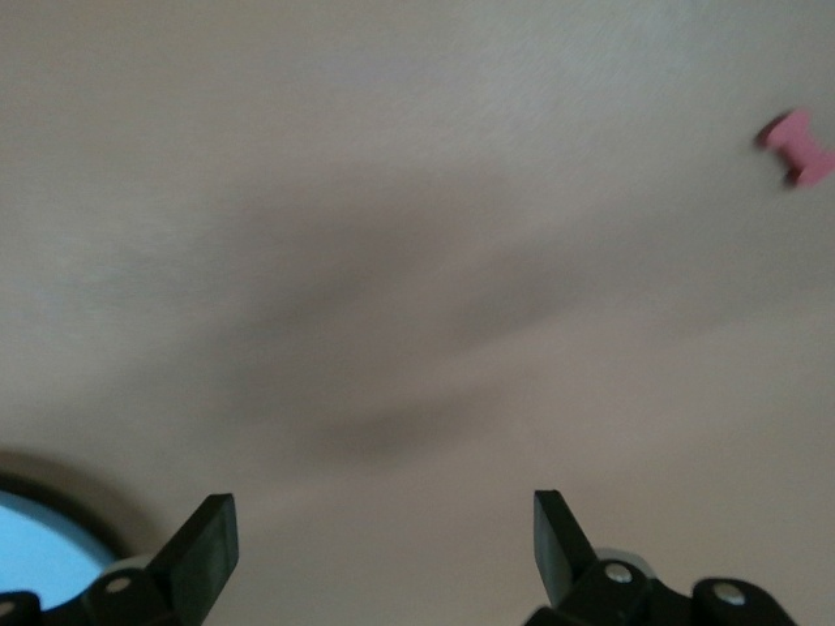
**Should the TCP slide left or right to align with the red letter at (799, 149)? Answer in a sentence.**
Relative to the end effector, the red letter at (799, 149) falls on the right.

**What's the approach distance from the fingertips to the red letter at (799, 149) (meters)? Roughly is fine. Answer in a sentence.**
The along-axis distance from the fingertips to the red letter at (799, 149) works out to 0.07 m.

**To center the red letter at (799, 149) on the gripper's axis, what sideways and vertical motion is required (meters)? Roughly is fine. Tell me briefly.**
You'd move 0.18 m right and 0.13 m up.

